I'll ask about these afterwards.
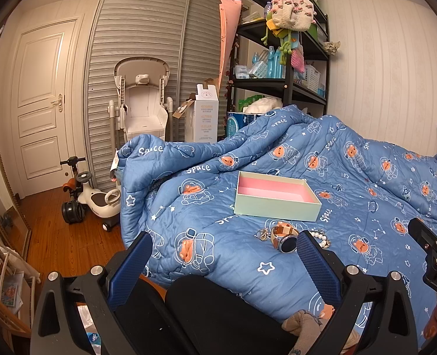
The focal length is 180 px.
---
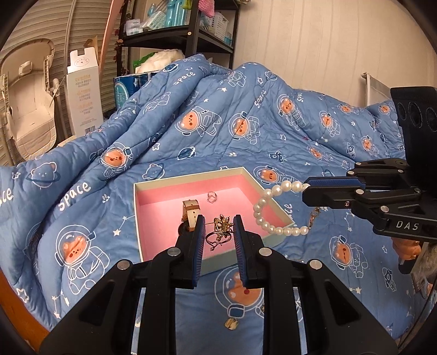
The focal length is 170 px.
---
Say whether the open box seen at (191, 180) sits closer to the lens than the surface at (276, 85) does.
yep

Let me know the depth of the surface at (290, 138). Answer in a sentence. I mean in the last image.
That's 52.4 cm.

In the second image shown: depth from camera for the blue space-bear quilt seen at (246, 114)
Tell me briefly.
44.4 cm or so.

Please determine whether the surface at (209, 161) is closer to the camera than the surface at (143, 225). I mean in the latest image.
nope

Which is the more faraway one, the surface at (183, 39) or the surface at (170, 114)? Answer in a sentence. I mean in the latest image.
The surface at (183, 39) is deeper.

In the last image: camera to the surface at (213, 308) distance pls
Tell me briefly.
14.8 cm.

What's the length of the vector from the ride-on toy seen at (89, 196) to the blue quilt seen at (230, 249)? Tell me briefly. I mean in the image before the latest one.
About 135.7 cm apart.

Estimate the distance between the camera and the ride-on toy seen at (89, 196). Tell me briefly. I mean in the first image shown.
Depth: 115.2 cm.

